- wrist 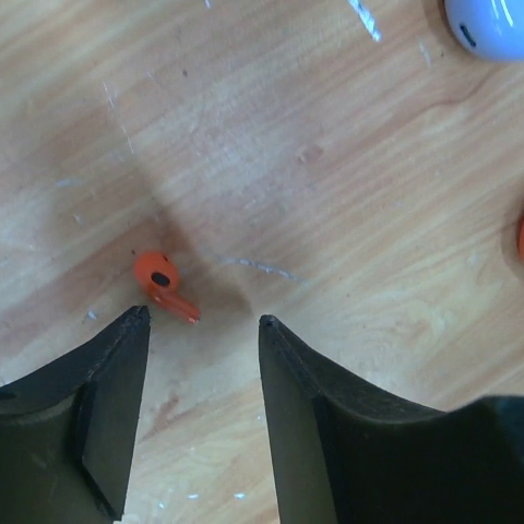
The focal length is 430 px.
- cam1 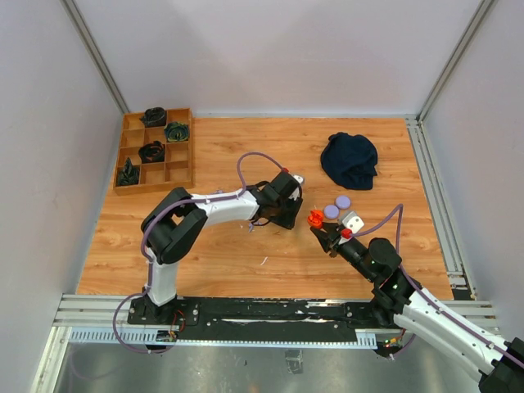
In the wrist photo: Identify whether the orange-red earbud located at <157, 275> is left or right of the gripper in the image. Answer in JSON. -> {"estimate": "left"}
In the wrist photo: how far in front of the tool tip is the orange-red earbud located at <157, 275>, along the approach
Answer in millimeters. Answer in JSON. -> {"estimate_mm": 10}
